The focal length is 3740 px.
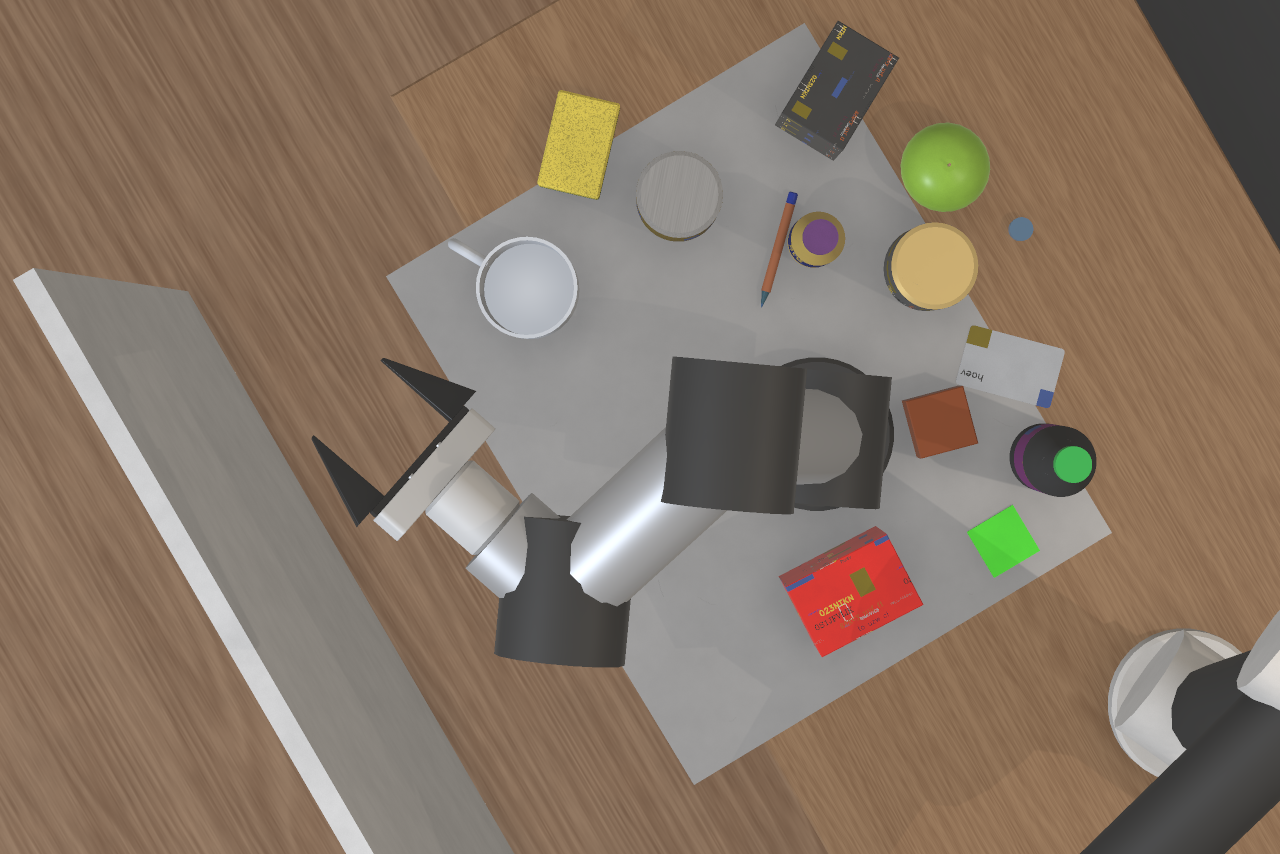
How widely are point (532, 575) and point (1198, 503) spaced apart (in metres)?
0.707

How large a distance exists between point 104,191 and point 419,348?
1.296 feet

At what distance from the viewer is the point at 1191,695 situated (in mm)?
3080

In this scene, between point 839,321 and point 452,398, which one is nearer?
point 452,398

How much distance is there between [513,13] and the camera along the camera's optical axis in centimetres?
420.0

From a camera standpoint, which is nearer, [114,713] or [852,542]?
[852,542]

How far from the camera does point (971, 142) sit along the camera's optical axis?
3.229 m

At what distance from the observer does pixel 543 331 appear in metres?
3.288

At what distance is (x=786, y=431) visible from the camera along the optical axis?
280.6 centimetres

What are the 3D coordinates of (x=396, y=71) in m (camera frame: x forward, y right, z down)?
(4.201, -0.273, -0.399)

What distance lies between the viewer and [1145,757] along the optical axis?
3.264 m

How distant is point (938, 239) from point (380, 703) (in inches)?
35.74

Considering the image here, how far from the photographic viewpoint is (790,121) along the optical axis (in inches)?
124.23

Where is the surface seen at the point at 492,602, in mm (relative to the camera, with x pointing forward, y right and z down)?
(4212, -166, 197)

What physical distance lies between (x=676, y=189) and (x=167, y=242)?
3.832 ft

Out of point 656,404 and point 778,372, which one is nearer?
point 778,372

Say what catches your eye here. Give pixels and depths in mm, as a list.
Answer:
- pen [778, 246]: 3282 mm
- card [1010, 366]: 3292 mm

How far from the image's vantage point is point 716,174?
3.183 meters
